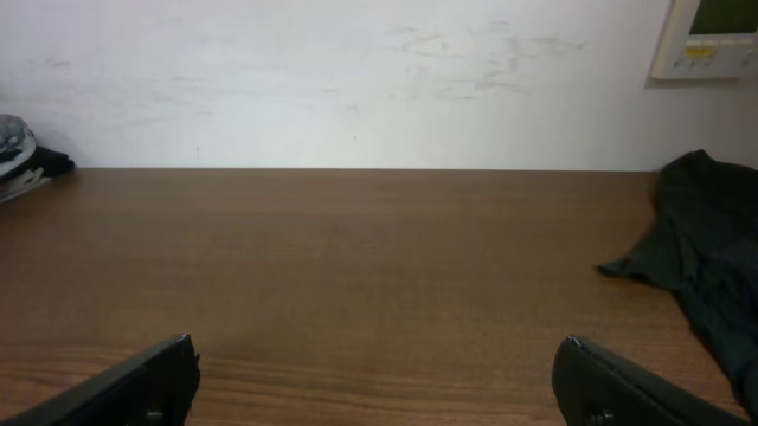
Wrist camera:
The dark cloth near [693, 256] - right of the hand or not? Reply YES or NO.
YES
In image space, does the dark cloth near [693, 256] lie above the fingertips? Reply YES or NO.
YES
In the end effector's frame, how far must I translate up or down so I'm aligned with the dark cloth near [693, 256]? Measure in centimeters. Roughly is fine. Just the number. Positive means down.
13
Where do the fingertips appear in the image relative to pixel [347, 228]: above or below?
below
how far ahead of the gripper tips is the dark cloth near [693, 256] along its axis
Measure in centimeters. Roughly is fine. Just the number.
26
